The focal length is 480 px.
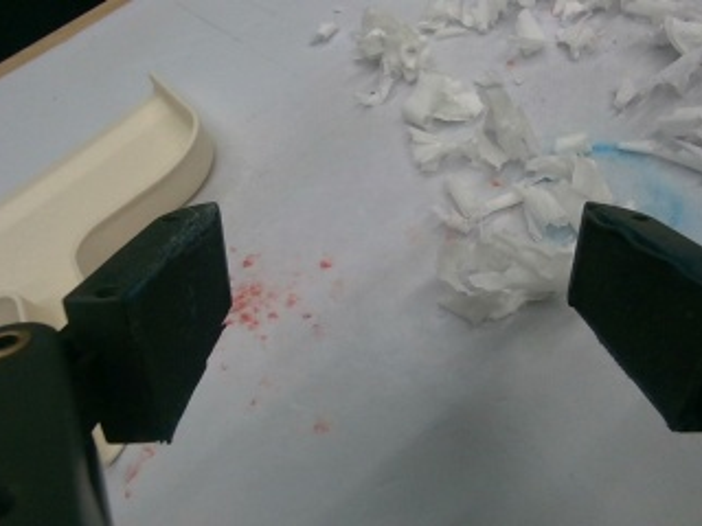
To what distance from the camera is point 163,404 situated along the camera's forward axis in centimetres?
8.0

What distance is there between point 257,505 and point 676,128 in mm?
186

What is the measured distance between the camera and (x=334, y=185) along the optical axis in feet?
0.650

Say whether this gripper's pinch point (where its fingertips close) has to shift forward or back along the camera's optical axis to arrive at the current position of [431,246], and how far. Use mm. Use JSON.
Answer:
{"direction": "forward", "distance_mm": 60}

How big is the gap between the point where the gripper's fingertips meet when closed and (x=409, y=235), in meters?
0.066

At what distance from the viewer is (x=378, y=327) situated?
155 millimetres

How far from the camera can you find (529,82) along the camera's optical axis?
7.85 inches

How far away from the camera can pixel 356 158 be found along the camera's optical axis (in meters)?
0.204

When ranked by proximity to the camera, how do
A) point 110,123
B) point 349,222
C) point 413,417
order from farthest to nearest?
point 110,123 → point 349,222 → point 413,417

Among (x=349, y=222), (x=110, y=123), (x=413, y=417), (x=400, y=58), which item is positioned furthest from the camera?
(x=110, y=123)

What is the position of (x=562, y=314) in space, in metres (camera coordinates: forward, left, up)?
(0.139, -0.063, -0.015)

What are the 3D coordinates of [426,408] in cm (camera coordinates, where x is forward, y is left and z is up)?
(13.5, -2.2, -4.2)

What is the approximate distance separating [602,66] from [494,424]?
0.509 feet

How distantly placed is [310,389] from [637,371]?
95 mm

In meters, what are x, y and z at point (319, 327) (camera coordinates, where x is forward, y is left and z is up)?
(0.162, 0.011, -0.022)

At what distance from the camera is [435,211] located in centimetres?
17.5

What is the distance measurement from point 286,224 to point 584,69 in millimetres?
140

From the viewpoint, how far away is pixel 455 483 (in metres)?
0.122

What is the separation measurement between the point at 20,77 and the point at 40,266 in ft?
0.718

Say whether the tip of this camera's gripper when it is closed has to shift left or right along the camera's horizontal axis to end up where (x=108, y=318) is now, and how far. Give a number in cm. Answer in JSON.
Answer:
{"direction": "left", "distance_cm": 4.6}

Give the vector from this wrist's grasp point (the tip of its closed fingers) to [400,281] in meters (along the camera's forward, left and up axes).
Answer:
(0.055, -0.007, -0.011)

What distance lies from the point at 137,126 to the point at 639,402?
264mm

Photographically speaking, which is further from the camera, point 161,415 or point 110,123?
point 110,123

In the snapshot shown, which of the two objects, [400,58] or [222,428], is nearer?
[222,428]

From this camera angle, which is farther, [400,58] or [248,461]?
[400,58]

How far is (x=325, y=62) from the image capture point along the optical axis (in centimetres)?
25.3

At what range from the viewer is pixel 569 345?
0.436ft
